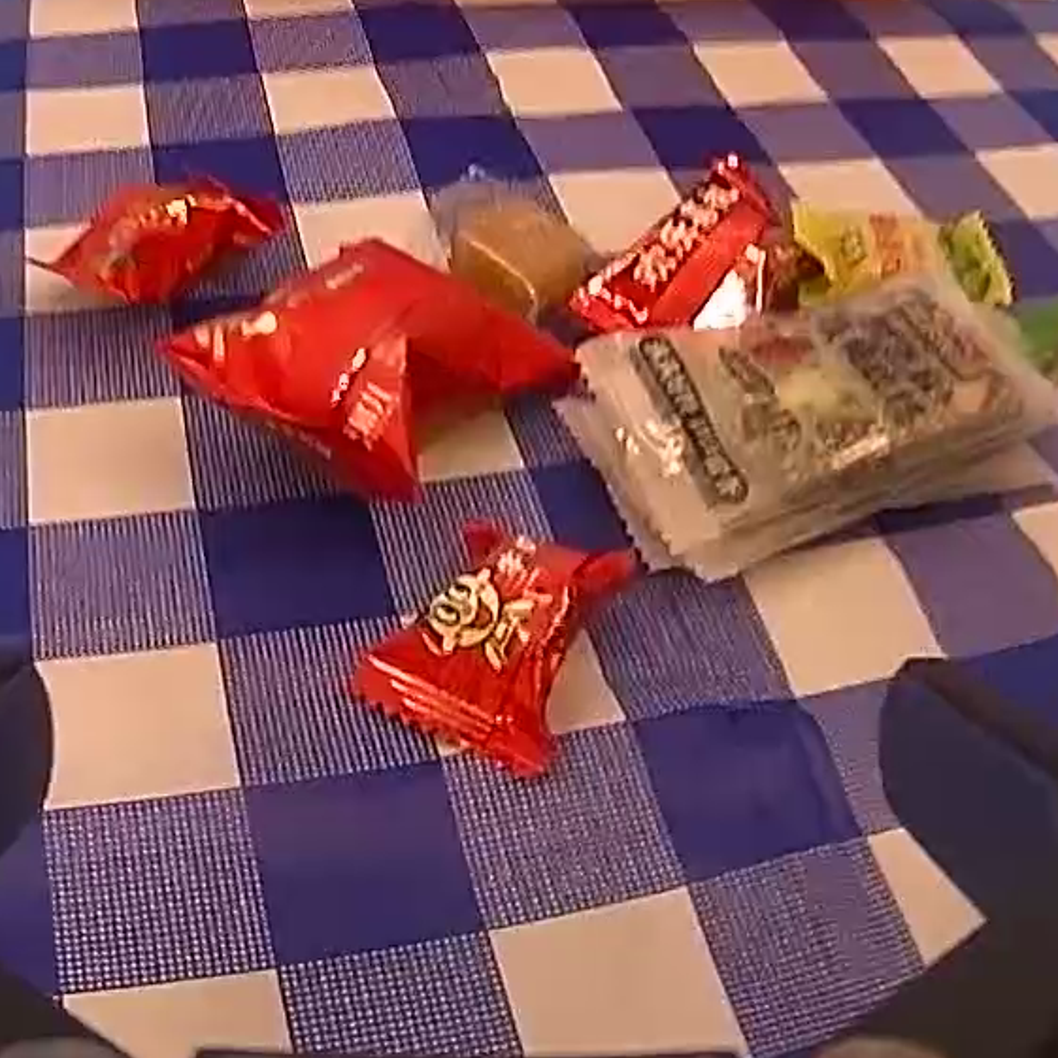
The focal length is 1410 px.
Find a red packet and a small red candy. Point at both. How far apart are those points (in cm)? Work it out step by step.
Red packet: pixel (153, 240), depth: about 24.9 cm
Small red candy: pixel (468, 674), depth: about 19.3 cm
Difference across the image: about 8.6 cm
Depth difference = 24.9 - 19.3 = 5.6 cm
Straight-line distance = sqrt(difference across the image^2 + depth difference^2) = sqrt(8.6^2 + 5.6^2) = 10.3 cm
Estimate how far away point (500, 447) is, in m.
0.241
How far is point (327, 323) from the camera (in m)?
0.217
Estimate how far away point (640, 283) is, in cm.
25.8
